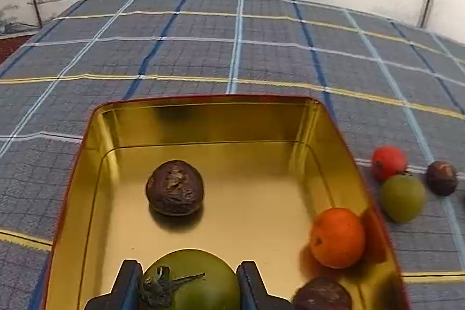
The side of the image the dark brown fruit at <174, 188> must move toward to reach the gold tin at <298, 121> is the right.
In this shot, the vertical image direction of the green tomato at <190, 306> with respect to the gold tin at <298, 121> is down.
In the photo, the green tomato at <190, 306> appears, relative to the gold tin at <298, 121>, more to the left.
